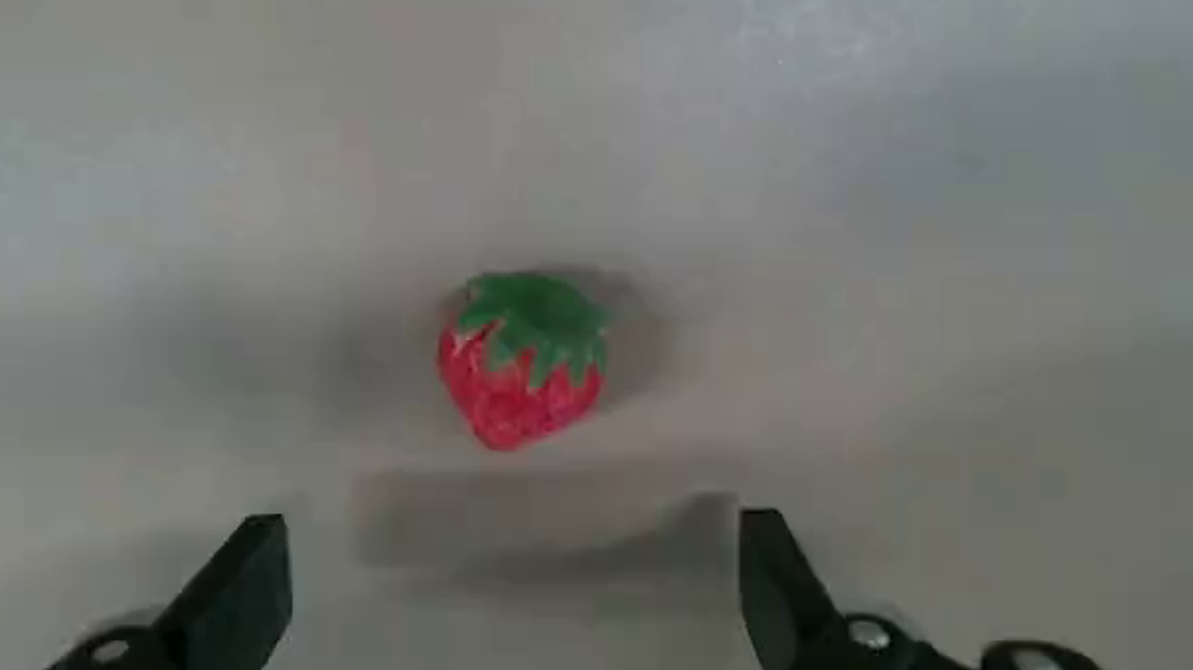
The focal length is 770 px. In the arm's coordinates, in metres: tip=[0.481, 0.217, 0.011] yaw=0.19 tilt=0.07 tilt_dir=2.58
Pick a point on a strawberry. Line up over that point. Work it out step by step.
Strawberry: pixel (524, 348)
Where the gripper would land: (524, 506)
Error right in the picture ~ 0.003 m
Error up in the picture ~ 0.038 m
Picture right, in the arm's axes = (cos(yaw), sin(yaw)) = (cos(0.19), sin(0.19)) = (0.982, 0.189)
Picture up, in the arm's axes = (-sin(yaw), cos(yaw)) = (-0.189, 0.982)
Move = error right * picture right + error up * picture up = 0.003 * (0.982, 0.189) + 0.038 * (-0.189, 0.982) = (-0.004, 0.038) m
Target = tip + move = (0.481, 0.217) + (-0.004, 0.038) = (0.477, 0.255) m
Length of the move = sqrt((-0.004)**2 + 0.038**2) = 0.038 m
Lined up before the move (within 0.02 m)? 0.038 >= 0.02, so no
